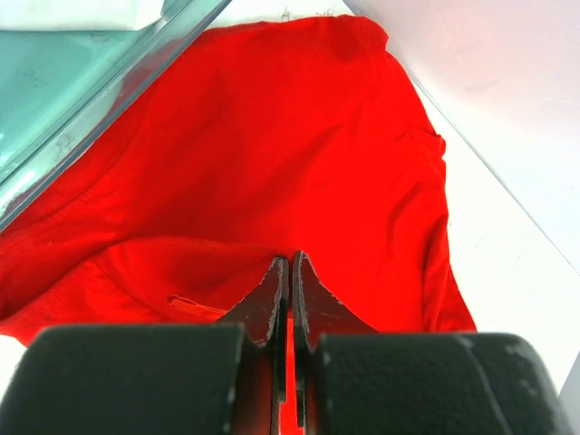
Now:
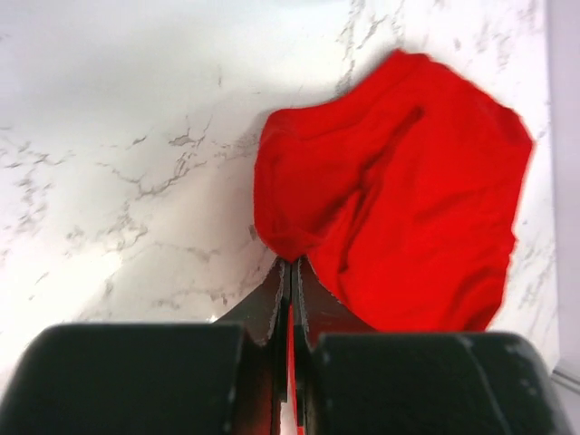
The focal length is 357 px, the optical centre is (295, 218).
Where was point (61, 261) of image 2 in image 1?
out of view
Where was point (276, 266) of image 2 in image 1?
on the gripper
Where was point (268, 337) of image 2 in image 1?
on the gripper
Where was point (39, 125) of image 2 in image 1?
out of view
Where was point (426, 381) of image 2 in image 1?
on the gripper
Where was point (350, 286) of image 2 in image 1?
hidden
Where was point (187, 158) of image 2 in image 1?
out of view
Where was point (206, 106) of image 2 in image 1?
out of view
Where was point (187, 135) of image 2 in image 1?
out of view
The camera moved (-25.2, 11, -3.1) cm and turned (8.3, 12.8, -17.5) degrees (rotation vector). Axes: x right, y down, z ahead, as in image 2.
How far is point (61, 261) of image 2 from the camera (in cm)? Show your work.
In image 1: out of view, so can't triangulate
Depth by eye ~ 16.8 cm
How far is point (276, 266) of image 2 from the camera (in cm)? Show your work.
In image 1: it moves with the camera, so can't triangulate
Depth by eye ~ 12.5 cm
